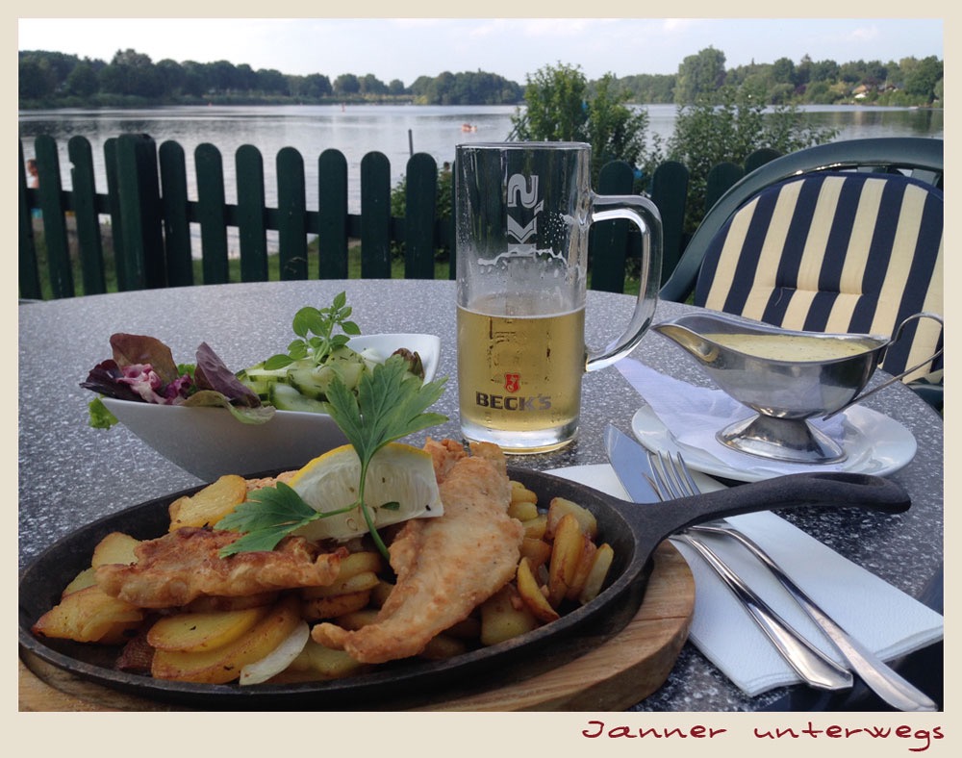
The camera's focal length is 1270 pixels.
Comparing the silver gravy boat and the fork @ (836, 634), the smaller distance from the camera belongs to the fork.
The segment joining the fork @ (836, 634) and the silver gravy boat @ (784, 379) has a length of 22.7 centimeters.
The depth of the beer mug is 69.9 centimeters.
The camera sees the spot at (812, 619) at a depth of 52.6 centimeters.
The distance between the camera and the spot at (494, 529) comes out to 51.9 centimeters.
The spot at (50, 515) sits 63.0 centimeters from the camera.
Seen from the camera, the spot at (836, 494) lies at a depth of 56.9 centimeters.
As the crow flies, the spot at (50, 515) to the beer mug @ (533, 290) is 27.7 centimeters.
